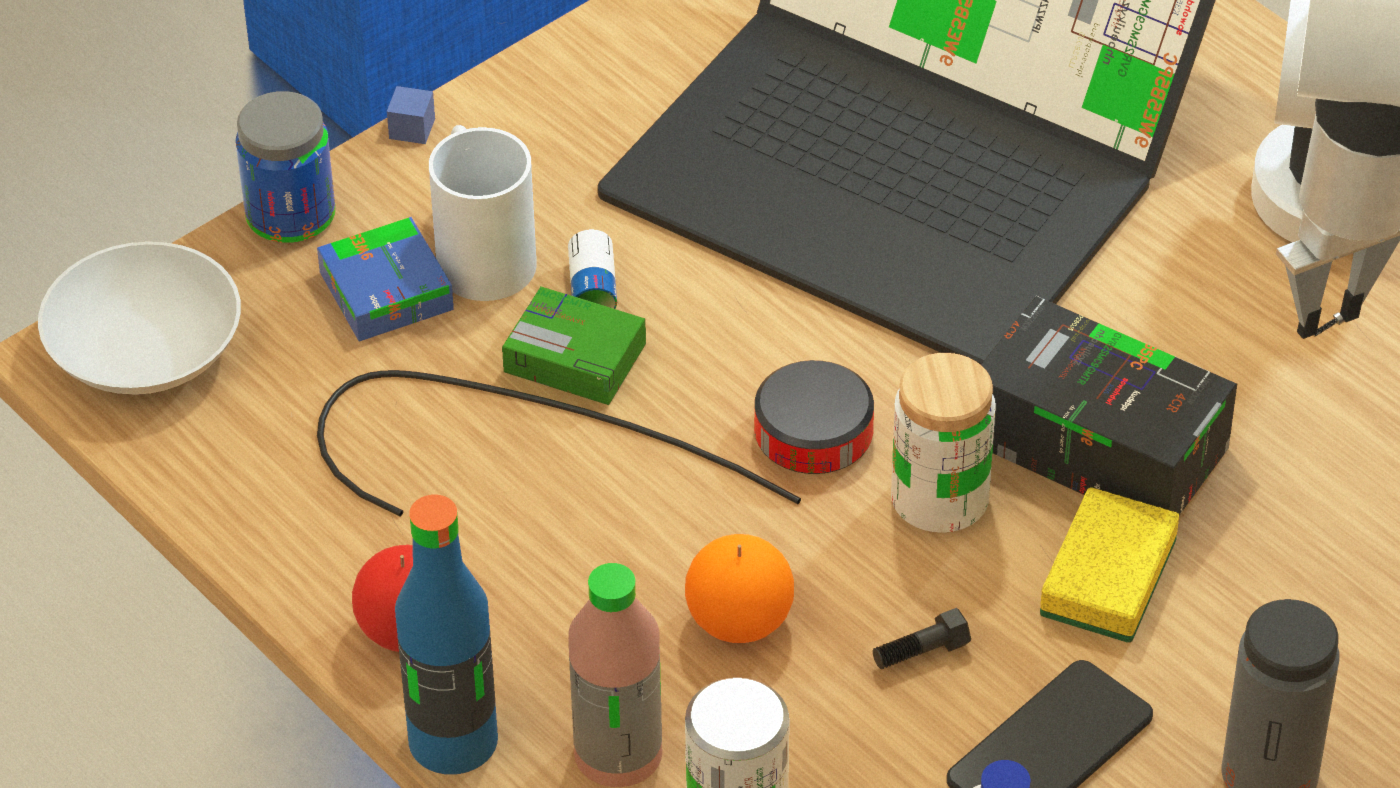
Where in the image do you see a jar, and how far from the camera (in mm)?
(1281, 697), 2518 mm

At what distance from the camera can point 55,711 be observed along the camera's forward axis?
3.60 m

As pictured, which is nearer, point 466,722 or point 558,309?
point 466,722

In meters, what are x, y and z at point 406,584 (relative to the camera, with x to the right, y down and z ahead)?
(-0.187, 0.122, 2.537)

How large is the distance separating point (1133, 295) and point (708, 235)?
31.8 cm

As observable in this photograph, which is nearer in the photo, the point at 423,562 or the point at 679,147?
the point at 423,562

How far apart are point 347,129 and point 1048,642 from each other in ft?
5.16

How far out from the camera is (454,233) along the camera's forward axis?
288.9 centimetres

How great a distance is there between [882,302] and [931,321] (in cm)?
4.0

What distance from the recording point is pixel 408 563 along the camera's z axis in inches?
105.27

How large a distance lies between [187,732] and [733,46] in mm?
892

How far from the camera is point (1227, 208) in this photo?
9.816ft

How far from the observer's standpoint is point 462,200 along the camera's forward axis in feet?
9.38

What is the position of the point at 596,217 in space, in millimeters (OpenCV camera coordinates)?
(-78, -133, 2991)

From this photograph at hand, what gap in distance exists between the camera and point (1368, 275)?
97.81 inches

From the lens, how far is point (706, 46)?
311.9 cm

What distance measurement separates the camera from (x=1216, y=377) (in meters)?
2.78

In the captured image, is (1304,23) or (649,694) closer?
(649,694)

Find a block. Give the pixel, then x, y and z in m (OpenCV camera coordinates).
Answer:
(411, 115), at (-0.220, -0.212, 3.027)
